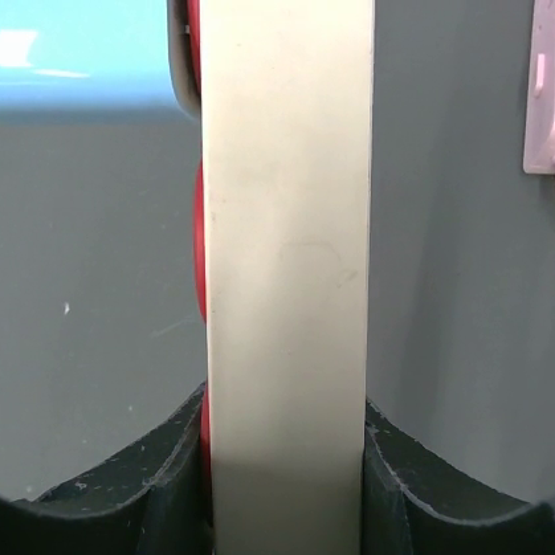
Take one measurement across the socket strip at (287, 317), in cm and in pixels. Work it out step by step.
Real size ≈ 2.8 cm
Edges: (207, 317), (366, 317)
Size in pixels = 366 - 207 = 159 px
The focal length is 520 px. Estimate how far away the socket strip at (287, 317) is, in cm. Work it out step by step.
Distance from the camera = focal length * real size / size in pixels = 520 * 2.8 / 159 = 9.2 cm
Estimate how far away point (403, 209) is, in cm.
26.0
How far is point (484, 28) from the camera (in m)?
0.264
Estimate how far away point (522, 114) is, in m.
0.250
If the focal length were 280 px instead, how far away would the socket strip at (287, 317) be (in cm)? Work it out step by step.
Distance from the camera = focal length * real size / size in pixels = 280 * 2.8 / 159 = 4.9 cm
